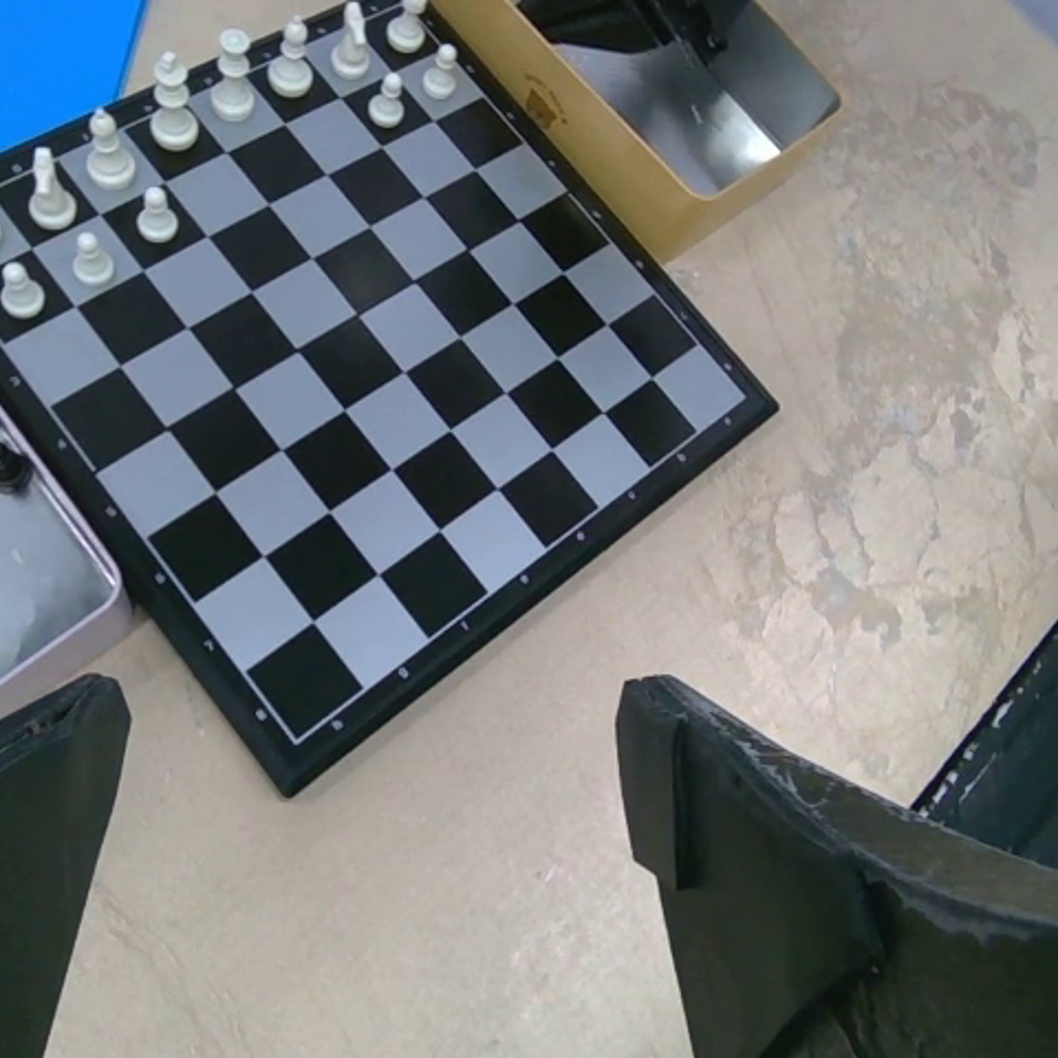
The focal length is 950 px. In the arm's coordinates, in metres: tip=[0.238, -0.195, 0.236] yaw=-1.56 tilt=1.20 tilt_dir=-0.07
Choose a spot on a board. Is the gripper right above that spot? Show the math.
Board: at (382, 391)
Spot straight below the gripper: (296, 815)
Gap right in the picture ≈ 0.026 m
Gap up in the picture ≈ 0.168 m
Picture right, in the arm's axes = (cos(yaw), sin(yaw)) = (cos(-1.56), sin(-1.56)) = (0.011, -1.000)
Picture up, in the arm's axes = (-sin(yaw), cos(yaw)) = (1.000, 0.011)
Move = gap right × picture right + gap up × picture up = 0.026 × (0.011, -1.000) + 0.168 × (1.000, 0.011) = (0.168, -0.024) m
Goal = tip + move = (0.238, -0.195) + (0.168, -0.024) = (0.406, -0.219) m
Distance to move = √(0.168² + (-0.024)²) = 0.170 m
Lined up (within 0.02 m)? 0.170 ≥ 0.02, so no
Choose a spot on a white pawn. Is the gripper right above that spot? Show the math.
White pawn: at (18, 298)
Spot straight below the gripper: (296, 815)
Gap right in the picture ≈ -0.119 m
Gap up in the picture ≈ 0.189 m
Picture right, in the arm's axes = (cos(yaw), sin(yaw)) = (cos(-1.56), sin(-1.56)) = (0.011, -1.000)
Picture up, in the arm's axes = (-sin(yaw), cos(yaw)) = (1.000, 0.011)
Move = gap right × picture right + gap up × picture up = -0.119 × (0.011, -1.000) + 0.189 × (1.000, 0.011) = (0.188, 0.121) m
Goal = tip + move = (0.238, -0.195) + (0.188, 0.121) = (0.426, -0.074) m
Distance to move = √(0.188² + 0.121²) = 0.224 m
Lined up (within 0.02 m)? 0.224 ≥ 0.02, so no
